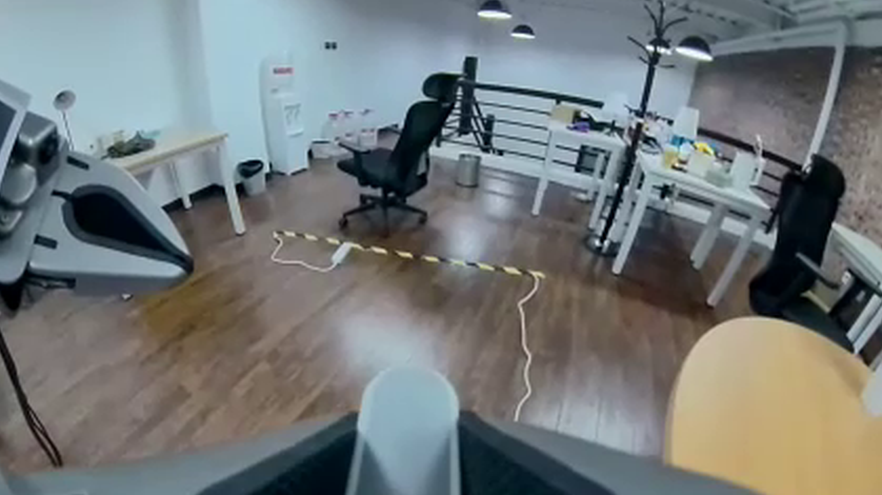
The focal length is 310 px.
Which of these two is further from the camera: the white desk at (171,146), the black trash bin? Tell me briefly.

That's the black trash bin.

